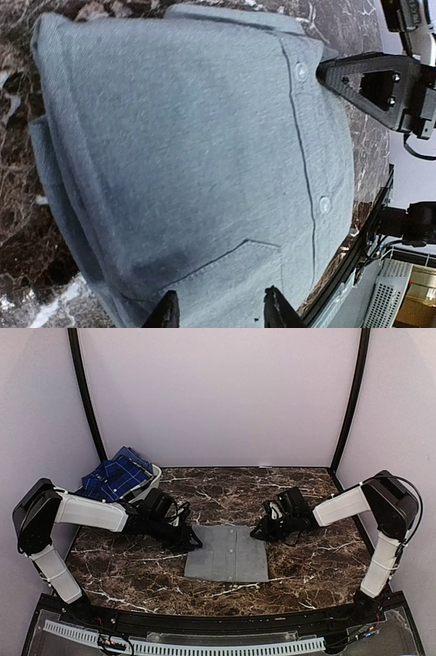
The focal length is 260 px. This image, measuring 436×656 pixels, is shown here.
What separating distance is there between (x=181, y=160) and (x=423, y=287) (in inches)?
311.47

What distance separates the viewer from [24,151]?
8.3 cm

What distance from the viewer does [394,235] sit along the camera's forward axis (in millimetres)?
442

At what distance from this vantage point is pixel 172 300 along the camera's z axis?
8.2 cm

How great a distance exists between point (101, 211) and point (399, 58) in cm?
23.3

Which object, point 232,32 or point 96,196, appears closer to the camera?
point 96,196

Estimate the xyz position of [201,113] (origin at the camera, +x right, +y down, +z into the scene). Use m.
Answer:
(-0.007, -0.021, 0.106)

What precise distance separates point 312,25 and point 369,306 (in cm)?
85.4

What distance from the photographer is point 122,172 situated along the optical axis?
0.089m

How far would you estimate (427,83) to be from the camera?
0.161 meters

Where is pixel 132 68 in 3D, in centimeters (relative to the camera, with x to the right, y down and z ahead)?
(-3.0, -3.4, 8.4)

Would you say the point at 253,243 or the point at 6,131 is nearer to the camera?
the point at 6,131

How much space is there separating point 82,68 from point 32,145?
40 millimetres

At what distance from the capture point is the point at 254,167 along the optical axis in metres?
0.126

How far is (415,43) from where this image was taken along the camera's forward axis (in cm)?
17.3

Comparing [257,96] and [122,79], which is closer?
[122,79]

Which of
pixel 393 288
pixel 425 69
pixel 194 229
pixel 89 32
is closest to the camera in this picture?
pixel 89 32

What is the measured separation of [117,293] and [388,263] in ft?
2.941

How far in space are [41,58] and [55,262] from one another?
0.275 feet

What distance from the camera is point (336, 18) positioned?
0.274 metres

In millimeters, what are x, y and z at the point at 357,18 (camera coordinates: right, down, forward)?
(228, -236, 338)

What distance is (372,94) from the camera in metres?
0.206

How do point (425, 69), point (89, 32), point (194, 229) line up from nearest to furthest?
point (89, 32) → point (194, 229) → point (425, 69)
